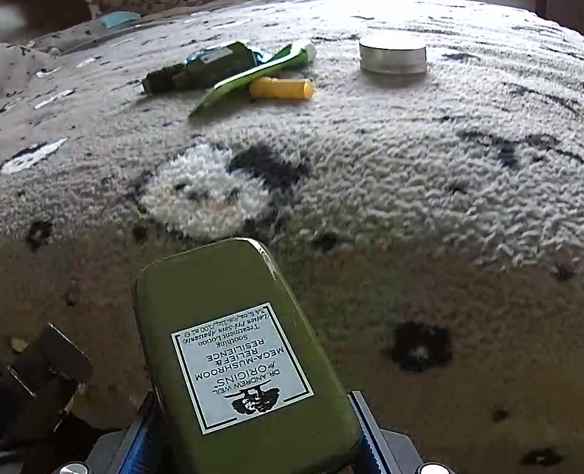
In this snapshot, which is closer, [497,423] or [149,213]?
[497,423]

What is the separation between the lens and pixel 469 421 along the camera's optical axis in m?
0.160

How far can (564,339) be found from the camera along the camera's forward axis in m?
0.130

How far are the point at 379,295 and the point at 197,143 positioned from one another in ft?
0.484

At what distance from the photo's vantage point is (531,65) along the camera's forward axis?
36.2cm

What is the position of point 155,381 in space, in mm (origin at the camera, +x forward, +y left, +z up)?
(90, 36, -37)

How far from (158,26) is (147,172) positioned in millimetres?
1065

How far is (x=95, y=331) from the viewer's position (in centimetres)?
20.4

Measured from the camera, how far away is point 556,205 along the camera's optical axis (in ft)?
0.504

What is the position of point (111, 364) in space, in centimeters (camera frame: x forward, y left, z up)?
(22.1, 11.9, -8.1)

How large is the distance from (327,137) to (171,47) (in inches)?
22.64

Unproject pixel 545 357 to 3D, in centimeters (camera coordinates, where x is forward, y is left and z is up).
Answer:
(13.4, -11.3, -4.6)

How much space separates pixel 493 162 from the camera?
18.2cm

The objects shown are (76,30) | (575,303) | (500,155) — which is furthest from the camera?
(76,30)

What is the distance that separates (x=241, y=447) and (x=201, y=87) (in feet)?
1.120

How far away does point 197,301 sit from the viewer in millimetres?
104

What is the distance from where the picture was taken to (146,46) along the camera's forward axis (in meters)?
0.712

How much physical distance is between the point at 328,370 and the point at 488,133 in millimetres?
190

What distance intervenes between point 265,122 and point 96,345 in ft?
0.595

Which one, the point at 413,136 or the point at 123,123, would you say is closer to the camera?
the point at 413,136

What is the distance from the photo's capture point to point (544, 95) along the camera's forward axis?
0.277m

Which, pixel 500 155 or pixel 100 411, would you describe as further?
pixel 100 411

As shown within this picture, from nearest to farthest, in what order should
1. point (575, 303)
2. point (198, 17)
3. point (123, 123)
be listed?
point (575, 303), point (123, 123), point (198, 17)
